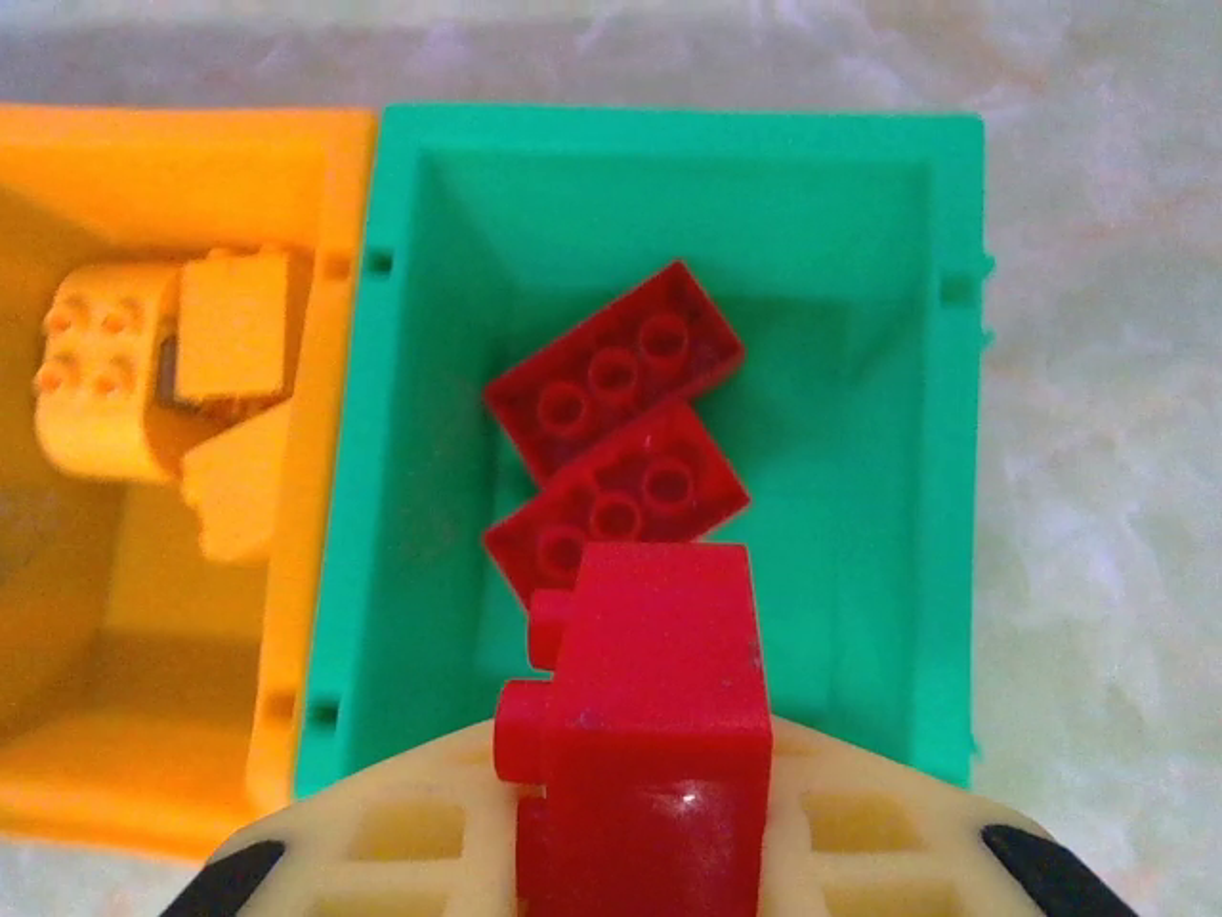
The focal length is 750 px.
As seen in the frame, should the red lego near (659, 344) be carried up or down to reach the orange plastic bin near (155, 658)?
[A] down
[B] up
A
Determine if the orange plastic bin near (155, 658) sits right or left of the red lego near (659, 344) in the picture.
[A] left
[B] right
A
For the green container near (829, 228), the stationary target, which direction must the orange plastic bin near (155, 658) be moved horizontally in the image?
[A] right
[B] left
A
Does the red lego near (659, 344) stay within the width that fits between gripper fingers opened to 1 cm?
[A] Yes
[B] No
B
